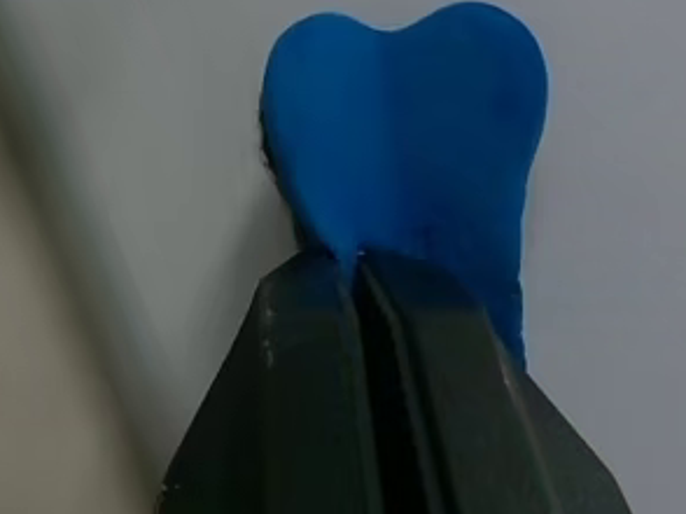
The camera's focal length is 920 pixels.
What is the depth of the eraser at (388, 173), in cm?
11.1
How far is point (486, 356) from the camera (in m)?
0.07
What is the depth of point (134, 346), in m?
0.14
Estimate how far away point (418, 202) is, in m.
0.11
